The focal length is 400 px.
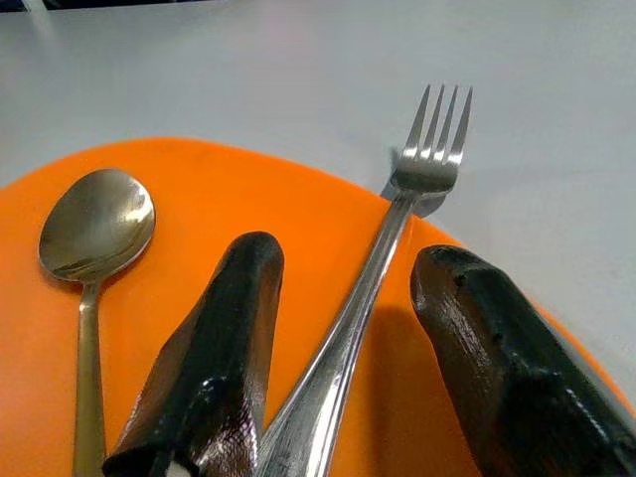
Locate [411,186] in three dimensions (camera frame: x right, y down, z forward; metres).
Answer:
(0.037, -0.017, 0.159)

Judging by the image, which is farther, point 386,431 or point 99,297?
point 99,297

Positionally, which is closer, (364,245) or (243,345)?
(243,345)

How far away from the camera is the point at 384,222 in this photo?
13.9 cm

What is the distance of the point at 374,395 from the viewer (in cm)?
9.6

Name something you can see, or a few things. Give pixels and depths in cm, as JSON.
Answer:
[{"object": "fork", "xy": [386, 238], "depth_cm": 13.2}]

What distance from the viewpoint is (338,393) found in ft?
0.312

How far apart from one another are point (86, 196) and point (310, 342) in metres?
0.106

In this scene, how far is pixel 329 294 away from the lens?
0.394ft

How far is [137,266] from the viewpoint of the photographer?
140mm

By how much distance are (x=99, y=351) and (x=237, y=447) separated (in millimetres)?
73

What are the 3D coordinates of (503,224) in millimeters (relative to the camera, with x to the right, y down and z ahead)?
(71, -2, 152)

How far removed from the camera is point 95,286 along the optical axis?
5.10 inches

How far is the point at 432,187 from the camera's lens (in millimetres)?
158

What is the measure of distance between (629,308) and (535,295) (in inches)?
1.07

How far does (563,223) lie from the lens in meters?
0.151

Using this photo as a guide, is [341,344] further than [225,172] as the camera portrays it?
No

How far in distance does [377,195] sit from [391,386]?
0.085m
